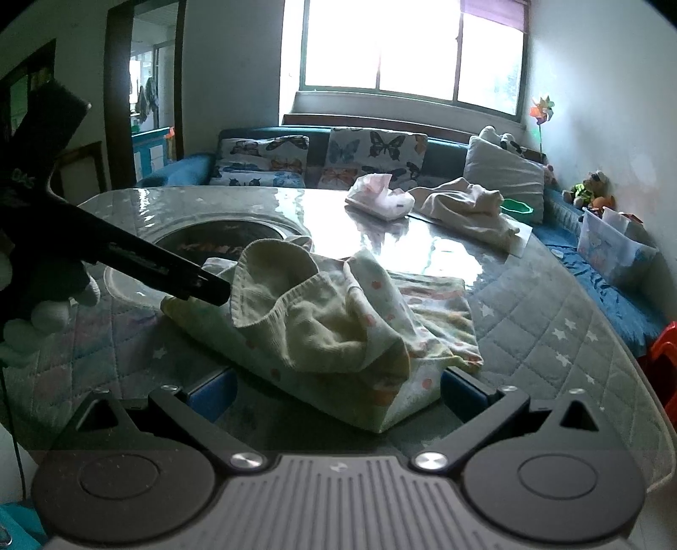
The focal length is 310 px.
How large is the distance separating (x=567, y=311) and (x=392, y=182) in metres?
1.617

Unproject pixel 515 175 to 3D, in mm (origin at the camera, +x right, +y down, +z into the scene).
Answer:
(1135, -753, 1692)

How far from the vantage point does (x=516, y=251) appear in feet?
1.636

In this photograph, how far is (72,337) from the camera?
258 mm

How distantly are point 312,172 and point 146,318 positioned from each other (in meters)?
1.799

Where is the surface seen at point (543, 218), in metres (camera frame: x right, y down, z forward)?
(1.346, -0.488, 1.708)

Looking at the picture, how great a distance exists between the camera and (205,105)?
72.81 inches

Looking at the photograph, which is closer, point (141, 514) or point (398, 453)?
point (141, 514)

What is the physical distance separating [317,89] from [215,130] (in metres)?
1.023

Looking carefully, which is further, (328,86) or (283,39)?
(328,86)

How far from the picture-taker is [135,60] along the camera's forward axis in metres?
2.511

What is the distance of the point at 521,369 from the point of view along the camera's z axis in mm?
266

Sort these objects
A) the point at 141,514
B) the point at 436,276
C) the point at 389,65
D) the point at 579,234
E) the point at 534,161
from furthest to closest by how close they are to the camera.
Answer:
the point at 389,65 → the point at 534,161 → the point at 579,234 → the point at 436,276 → the point at 141,514

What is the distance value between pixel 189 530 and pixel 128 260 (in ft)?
0.448

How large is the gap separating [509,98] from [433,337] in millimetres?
3089

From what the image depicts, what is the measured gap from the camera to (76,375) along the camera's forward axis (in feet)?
0.719

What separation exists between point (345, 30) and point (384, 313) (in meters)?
2.932

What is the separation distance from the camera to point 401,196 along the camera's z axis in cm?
54.5

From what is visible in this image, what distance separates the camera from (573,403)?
6.7cm

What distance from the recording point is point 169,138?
10.295 feet

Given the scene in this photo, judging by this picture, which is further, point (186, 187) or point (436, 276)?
point (186, 187)

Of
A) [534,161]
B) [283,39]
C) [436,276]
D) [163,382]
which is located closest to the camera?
[163,382]

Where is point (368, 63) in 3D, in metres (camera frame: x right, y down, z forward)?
(0.264, -2.020, 2.229)
